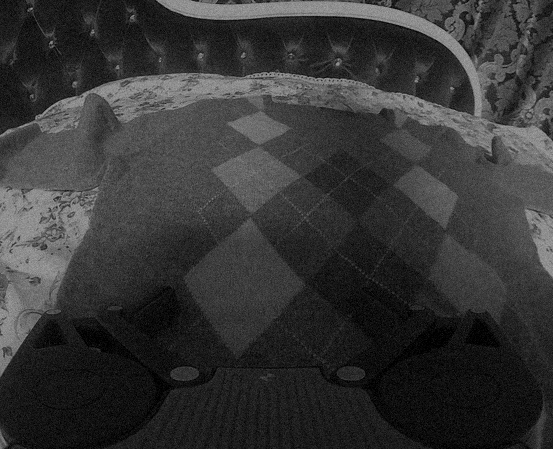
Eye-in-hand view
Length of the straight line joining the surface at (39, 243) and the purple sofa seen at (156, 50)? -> Around 19.7 in, point to point.
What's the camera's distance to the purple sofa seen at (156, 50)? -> Approximately 18.3 in.
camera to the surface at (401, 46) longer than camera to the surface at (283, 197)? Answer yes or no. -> Yes
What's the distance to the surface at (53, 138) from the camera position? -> It's about 9.9 in away.
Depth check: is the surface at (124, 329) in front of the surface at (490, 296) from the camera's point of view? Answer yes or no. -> Yes
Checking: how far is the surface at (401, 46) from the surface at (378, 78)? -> That's roughly 3.7 in.
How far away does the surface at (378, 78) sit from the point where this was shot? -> I'd estimate 19.5 in.
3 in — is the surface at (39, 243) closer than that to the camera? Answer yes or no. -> No
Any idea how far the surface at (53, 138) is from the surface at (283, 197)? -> 11.7 in
